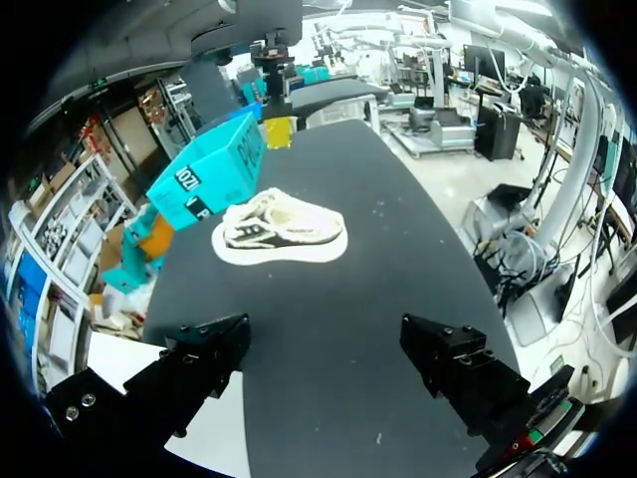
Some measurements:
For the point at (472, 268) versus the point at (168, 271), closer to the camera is the point at (472, 268).
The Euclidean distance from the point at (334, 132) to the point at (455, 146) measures 167 centimeters.
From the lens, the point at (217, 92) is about 127 centimeters away.
